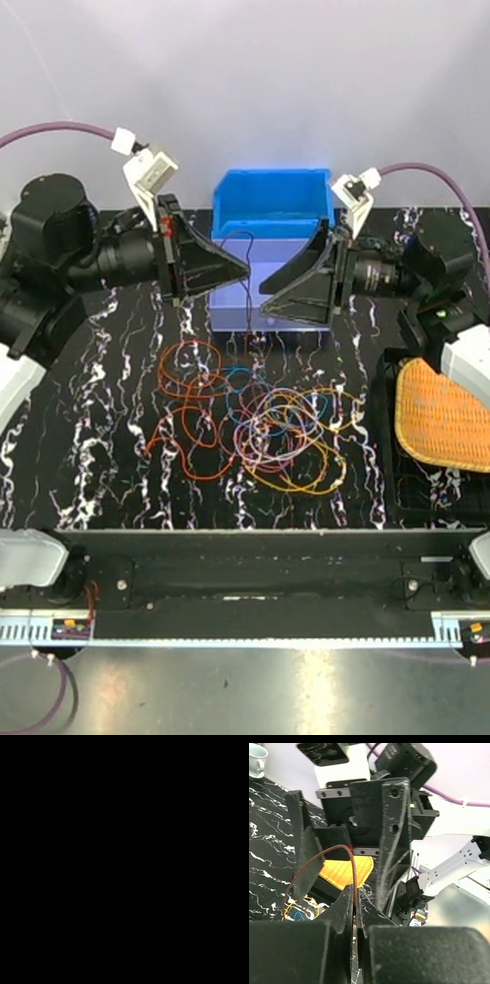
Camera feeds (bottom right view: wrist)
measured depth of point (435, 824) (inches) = 13
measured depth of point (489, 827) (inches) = 14
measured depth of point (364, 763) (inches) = 8
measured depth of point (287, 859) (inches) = 24
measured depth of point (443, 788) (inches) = 28
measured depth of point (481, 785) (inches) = 26
